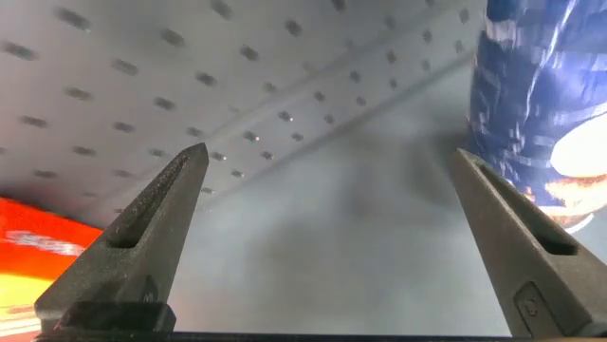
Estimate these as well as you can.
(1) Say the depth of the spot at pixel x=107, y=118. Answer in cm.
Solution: roughly 14.8 cm
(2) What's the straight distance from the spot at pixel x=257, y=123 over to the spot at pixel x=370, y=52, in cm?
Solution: roughly 7.9 cm
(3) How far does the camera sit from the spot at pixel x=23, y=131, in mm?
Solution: roughly 137 mm
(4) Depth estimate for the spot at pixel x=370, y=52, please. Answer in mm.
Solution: roughly 181 mm
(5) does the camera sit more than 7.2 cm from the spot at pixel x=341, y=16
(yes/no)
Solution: yes
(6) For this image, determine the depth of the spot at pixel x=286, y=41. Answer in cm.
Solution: roughly 15.5 cm
